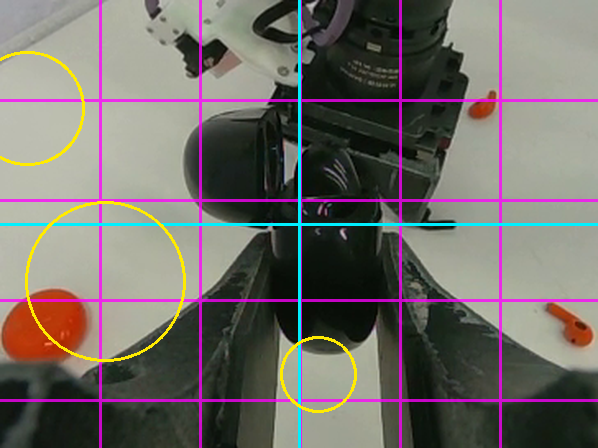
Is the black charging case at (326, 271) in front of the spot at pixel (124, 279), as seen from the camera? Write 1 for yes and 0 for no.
1

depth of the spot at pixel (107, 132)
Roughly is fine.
53 centimeters

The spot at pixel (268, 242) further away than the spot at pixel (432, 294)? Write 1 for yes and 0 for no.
1

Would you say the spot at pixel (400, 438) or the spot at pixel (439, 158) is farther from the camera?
the spot at pixel (439, 158)

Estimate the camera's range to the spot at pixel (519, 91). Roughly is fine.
49 centimeters

